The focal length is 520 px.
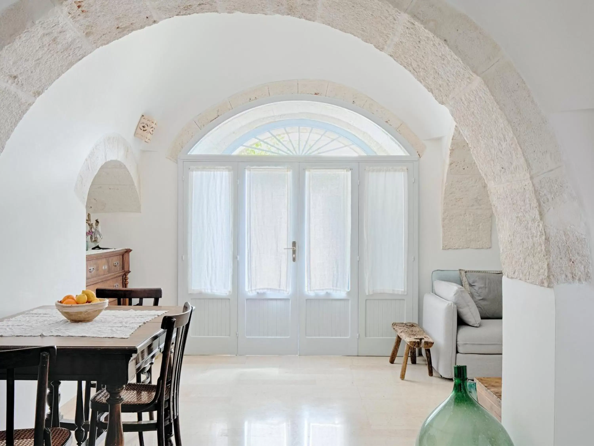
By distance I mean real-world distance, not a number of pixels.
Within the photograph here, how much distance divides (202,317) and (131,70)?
2.64 meters

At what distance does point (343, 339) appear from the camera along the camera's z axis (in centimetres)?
553

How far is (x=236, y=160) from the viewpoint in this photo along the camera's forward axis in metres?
5.50

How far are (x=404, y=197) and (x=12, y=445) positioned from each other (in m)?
4.43

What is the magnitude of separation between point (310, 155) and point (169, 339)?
3.42 m

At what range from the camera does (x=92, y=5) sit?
5.40ft

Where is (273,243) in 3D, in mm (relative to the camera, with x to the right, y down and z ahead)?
(-247, 215, 5531)

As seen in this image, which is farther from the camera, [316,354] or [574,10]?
[316,354]

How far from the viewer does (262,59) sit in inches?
197

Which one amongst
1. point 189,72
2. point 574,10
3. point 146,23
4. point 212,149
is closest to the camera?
point 574,10

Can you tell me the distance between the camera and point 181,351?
2.78m

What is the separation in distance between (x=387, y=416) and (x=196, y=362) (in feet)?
7.24

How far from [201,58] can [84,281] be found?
2255 mm

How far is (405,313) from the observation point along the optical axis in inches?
218

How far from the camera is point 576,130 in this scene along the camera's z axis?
4.66ft

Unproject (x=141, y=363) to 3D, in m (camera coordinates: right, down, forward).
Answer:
(-0.72, 0.65, 2.38)

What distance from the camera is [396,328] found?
5184 mm

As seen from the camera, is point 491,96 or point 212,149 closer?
point 491,96

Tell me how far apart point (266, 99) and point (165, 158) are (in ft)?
4.11

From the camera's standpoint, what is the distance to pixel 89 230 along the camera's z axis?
4875 mm

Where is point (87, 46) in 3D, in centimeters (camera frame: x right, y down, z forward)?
(-77, -65, 189)

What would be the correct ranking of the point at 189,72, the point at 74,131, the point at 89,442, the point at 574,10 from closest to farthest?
the point at 574,10
the point at 89,442
the point at 74,131
the point at 189,72

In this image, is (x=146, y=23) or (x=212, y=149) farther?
(x=212, y=149)
